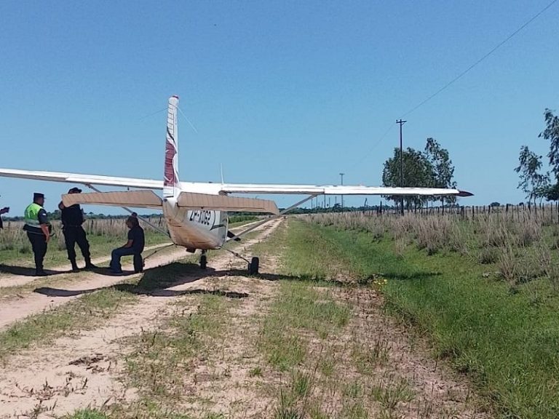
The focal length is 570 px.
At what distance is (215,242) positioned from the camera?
15812 mm

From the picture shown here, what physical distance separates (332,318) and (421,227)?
558 inches

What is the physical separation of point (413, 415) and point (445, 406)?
0.62m

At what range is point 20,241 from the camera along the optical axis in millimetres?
22375

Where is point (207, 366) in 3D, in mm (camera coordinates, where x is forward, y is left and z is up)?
(6215, 788, -1723)

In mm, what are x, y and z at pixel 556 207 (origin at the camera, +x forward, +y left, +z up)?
(26312, -12884, 85)

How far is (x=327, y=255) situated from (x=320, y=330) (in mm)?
14547

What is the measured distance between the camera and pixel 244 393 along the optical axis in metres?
5.41

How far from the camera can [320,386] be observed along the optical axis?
586 centimetres

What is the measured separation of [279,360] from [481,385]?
7.76 feet

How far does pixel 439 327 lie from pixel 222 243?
28.1 ft

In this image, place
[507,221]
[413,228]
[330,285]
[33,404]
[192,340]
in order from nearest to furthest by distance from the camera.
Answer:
1. [33,404]
2. [192,340]
3. [330,285]
4. [507,221]
5. [413,228]

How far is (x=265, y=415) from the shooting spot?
487 cm

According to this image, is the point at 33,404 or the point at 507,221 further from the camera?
the point at 507,221

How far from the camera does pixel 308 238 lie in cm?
3581

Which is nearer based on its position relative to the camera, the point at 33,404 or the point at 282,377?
the point at 33,404

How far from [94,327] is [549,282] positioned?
329 inches

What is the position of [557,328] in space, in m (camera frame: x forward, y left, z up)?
(8.61, -4.23, -1.81)

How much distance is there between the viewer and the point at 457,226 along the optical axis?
20438 millimetres

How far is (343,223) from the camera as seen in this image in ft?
176

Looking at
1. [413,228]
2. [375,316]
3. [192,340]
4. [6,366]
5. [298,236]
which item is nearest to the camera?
[6,366]

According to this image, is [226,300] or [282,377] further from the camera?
[226,300]

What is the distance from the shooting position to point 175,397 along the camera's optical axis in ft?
16.7
